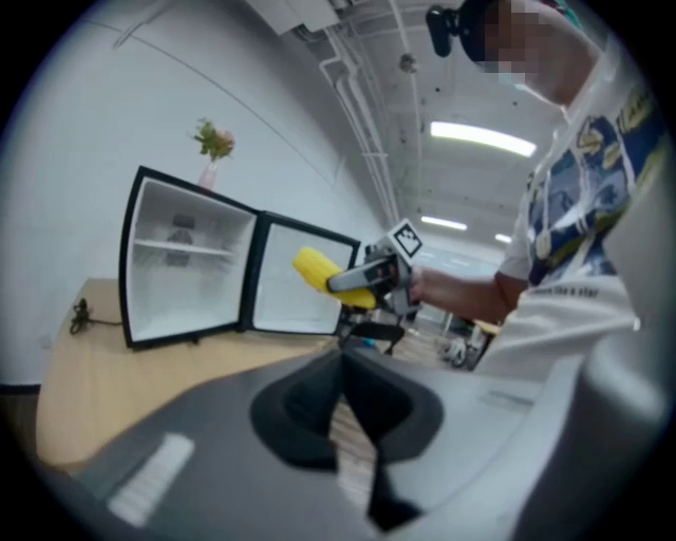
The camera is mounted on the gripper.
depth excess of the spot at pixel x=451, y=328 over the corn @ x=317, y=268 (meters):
3.86
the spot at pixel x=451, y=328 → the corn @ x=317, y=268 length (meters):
5.43
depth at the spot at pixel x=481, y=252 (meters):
4.08
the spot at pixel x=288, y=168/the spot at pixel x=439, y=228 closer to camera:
spot at pixel x=288, y=168
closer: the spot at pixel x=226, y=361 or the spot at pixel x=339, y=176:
spot at pixel x=226, y=361
